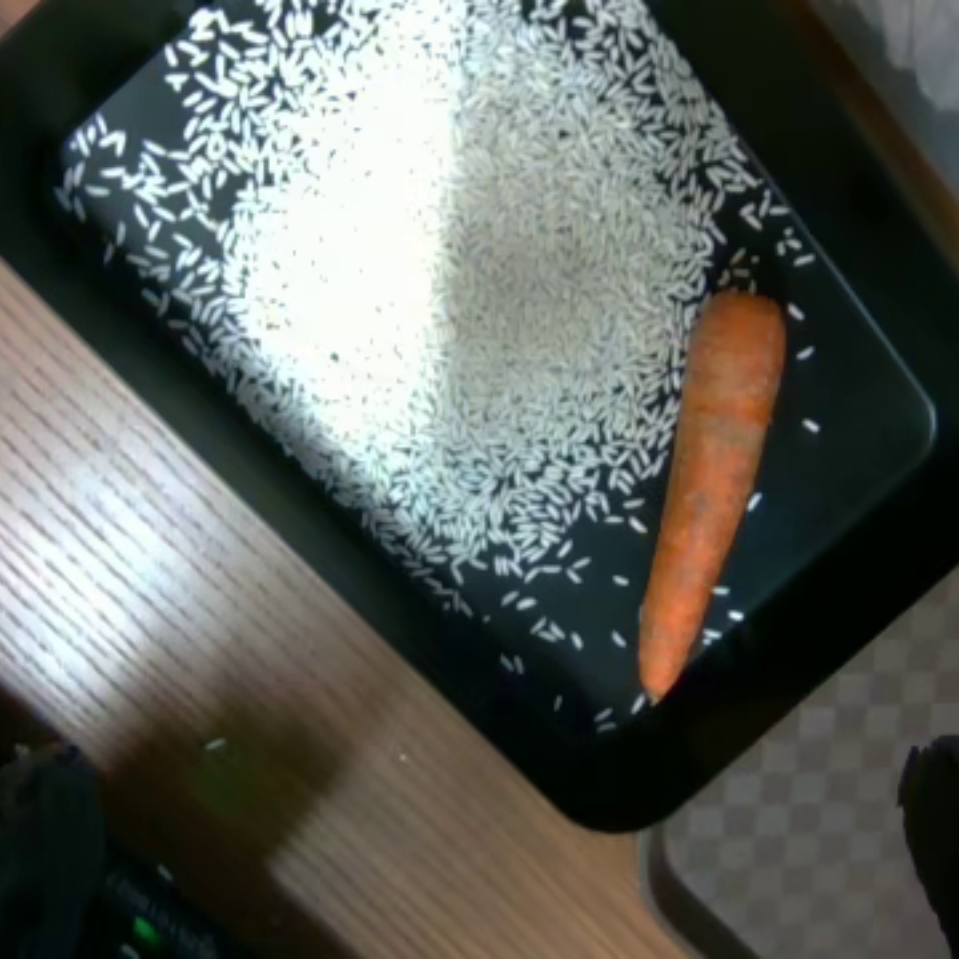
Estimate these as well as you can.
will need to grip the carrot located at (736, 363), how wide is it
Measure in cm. 2.3
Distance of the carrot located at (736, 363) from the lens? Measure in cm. 24.8
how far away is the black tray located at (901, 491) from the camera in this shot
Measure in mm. 291
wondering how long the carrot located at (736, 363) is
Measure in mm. 122
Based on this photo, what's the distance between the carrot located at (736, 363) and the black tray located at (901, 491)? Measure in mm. 88
